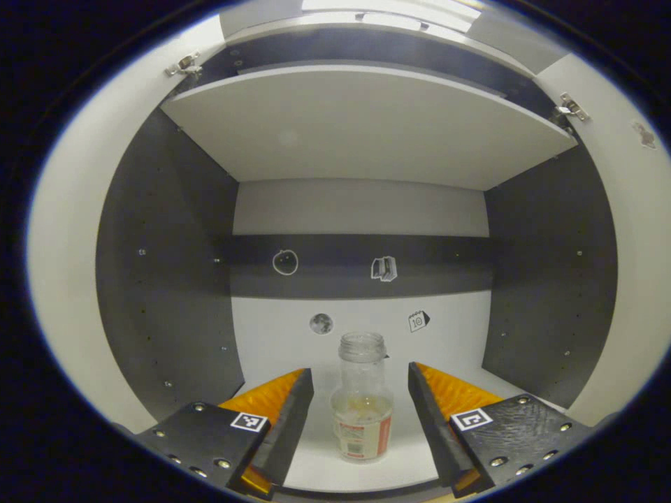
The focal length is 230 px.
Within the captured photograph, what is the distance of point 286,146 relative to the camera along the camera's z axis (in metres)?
0.275

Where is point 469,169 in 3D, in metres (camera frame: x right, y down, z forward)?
(0.221, -0.160, 0.303)

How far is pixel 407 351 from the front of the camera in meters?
0.363

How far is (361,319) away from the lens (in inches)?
14.49

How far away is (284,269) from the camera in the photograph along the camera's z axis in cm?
37.5

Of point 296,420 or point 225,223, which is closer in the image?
point 296,420

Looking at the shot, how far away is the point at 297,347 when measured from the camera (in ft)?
1.193

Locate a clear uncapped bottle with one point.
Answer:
(363, 405)

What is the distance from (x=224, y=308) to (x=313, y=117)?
34.7 cm

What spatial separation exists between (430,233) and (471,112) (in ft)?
0.853

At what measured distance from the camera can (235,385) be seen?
12.32 inches

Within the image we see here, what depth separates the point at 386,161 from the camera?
31.3 cm

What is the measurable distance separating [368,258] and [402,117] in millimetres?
257

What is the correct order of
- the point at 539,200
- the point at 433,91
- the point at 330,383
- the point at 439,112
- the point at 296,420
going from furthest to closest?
the point at 330,383 > the point at 539,200 > the point at 439,112 > the point at 433,91 > the point at 296,420

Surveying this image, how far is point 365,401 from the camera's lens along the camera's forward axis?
6.10 inches

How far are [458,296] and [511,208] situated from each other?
0.218 metres

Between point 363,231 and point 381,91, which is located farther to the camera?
point 363,231

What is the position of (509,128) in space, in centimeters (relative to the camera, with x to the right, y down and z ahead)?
(20.5, -17.5, 16.8)
